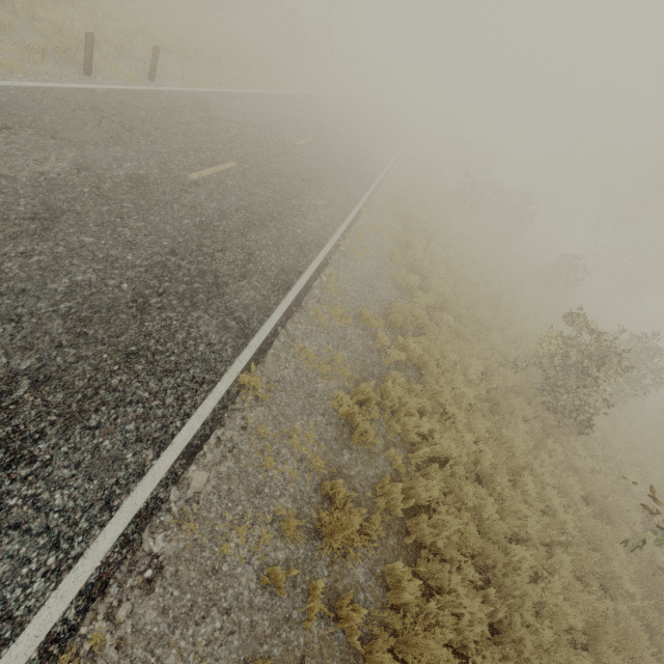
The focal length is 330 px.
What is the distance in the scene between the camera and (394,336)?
29.5ft

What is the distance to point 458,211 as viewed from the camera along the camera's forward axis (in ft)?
81.1

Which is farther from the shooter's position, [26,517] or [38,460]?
[38,460]

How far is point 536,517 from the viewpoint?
6.64m

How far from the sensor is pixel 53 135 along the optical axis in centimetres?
648

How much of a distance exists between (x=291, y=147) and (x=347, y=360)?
33.3ft

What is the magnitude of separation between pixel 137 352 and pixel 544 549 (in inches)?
336

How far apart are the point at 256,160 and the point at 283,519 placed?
10.4 meters

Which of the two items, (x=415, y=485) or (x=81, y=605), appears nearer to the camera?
(x=81, y=605)

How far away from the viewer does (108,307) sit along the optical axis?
4801mm

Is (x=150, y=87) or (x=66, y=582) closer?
(x=66, y=582)

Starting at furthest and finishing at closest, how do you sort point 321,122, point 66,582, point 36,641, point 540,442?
point 321,122
point 540,442
point 66,582
point 36,641

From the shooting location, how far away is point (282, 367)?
6.18 m

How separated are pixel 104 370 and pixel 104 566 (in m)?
2.18

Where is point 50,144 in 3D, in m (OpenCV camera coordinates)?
(-5.31, -3.53, 6.26)

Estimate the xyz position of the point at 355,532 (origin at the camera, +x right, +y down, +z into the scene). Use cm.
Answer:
(31, 266, 440)

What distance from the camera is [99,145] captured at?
275 inches

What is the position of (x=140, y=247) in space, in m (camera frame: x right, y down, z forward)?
(-3.36, -1.48, 5.82)

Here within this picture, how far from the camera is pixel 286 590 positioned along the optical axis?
13.1 ft

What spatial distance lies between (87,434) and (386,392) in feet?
17.0

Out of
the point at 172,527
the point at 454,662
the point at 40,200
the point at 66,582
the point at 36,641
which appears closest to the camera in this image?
the point at 36,641
